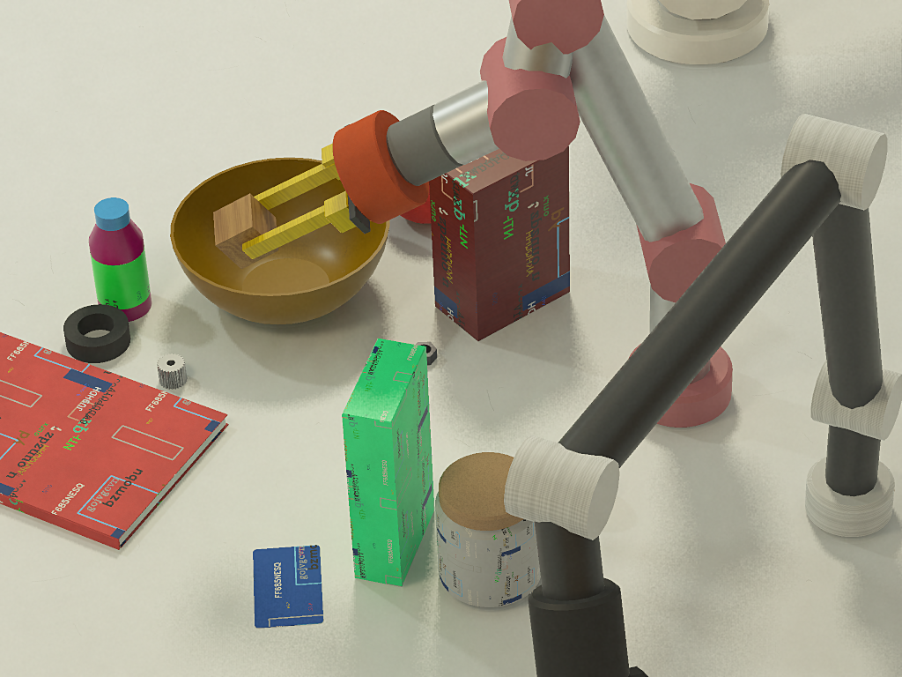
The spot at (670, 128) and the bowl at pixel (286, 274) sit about 0.41 meters from each other.
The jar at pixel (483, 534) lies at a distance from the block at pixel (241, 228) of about 0.31 meters.
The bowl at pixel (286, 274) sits 2.54 meters from the camera.
